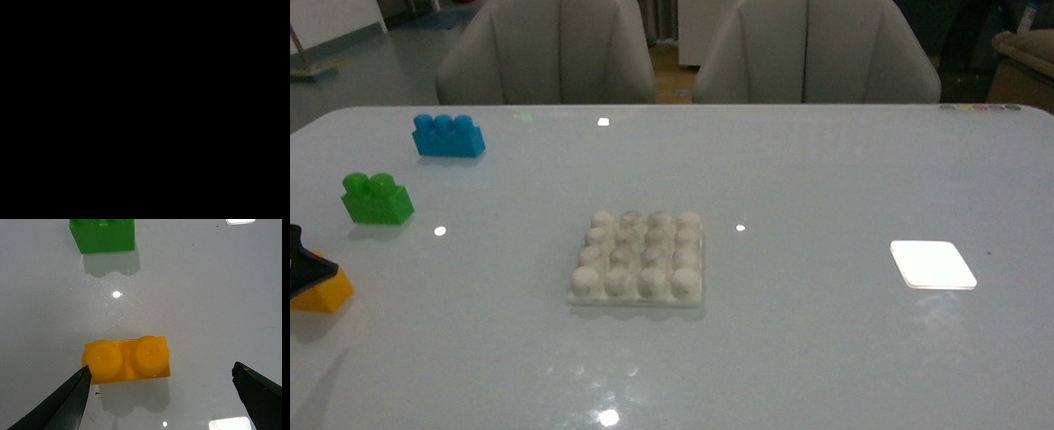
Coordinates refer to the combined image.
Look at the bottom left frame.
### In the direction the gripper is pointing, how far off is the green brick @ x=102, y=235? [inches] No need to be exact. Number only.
5

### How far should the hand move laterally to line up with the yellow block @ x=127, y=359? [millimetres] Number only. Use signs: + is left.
+18

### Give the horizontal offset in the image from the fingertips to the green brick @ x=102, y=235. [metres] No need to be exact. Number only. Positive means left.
+0.05

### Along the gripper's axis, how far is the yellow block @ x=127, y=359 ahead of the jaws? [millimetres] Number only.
17

